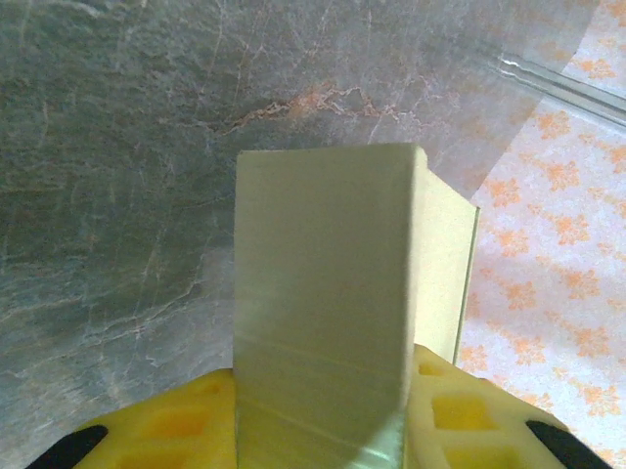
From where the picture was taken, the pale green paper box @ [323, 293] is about 2.8 inches away.
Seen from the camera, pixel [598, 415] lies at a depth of 23.8 inches.
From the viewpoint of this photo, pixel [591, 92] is 25.0 inches away.
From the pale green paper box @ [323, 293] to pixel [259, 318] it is 0.6 inches.
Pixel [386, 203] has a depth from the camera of 2.5 inches.
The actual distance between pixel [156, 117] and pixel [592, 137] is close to 30.6 inches.
